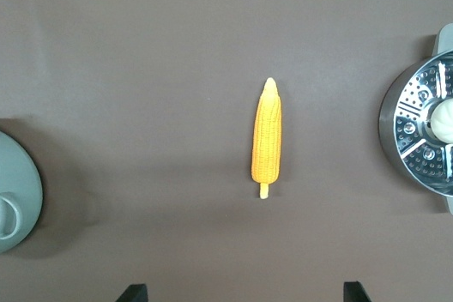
Query: Estimate depth: the corn @ (268,138).
Result: ~21.7 inches
Query: Looking at this picture, how long is the corn @ (268,138)?
Result: ~8.2 inches
Query: Check whether the width of the corn @ (268,138) is under 0.8 inches.
Result: no
